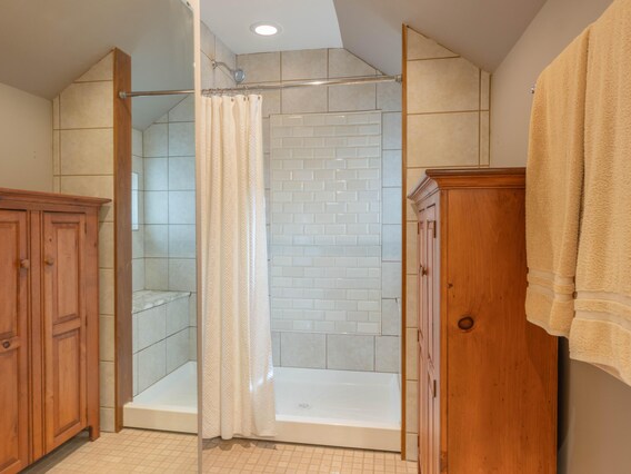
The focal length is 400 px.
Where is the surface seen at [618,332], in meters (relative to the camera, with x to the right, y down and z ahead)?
(0.48, 0.15, 0.64)

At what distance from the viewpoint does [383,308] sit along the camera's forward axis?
2.98 metres

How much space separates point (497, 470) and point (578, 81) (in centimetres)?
106

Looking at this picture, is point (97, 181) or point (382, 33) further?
point (382, 33)

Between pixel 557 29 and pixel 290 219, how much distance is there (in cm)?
213

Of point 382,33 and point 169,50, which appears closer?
point 169,50

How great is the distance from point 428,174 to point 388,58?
1.76 meters

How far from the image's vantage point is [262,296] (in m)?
2.26

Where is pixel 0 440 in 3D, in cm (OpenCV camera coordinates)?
(-91, 59, 114)

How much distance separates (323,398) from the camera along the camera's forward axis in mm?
2893

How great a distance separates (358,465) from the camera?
80.5 inches

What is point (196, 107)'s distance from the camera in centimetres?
176

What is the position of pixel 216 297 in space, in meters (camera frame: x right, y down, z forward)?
(-0.55, 0.34, 2.20)

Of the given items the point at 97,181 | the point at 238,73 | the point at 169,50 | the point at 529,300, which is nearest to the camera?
the point at 529,300

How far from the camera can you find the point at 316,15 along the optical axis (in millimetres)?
2582

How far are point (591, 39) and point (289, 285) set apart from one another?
2.54 m

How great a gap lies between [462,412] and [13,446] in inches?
53.6

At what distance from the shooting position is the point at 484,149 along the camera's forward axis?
2003mm

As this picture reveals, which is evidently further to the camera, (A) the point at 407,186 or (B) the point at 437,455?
(A) the point at 407,186

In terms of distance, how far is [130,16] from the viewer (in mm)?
1708

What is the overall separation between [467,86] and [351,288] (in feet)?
5.25

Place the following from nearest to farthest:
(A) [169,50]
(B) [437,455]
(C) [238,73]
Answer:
(B) [437,455] → (A) [169,50] → (C) [238,73]

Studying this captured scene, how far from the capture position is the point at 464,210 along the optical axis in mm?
1170
